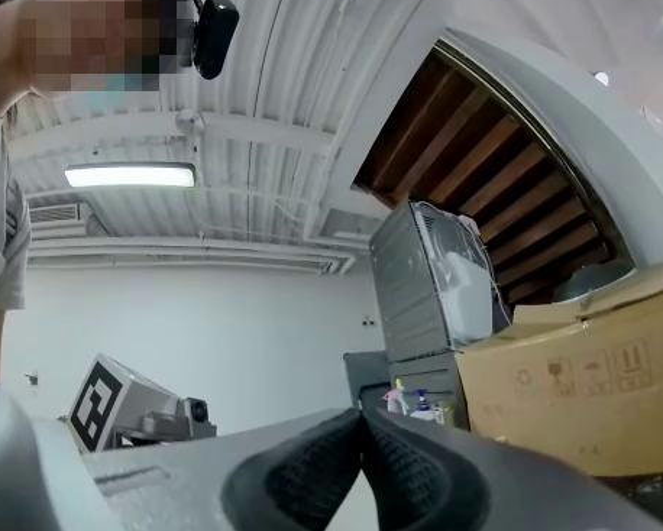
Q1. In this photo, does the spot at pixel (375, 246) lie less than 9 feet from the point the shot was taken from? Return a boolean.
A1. True

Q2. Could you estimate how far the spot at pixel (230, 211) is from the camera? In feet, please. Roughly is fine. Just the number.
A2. 8

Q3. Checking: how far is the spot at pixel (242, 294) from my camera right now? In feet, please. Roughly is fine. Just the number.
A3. 8

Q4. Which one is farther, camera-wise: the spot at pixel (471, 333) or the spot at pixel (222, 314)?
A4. spot at pixel (222, 314)

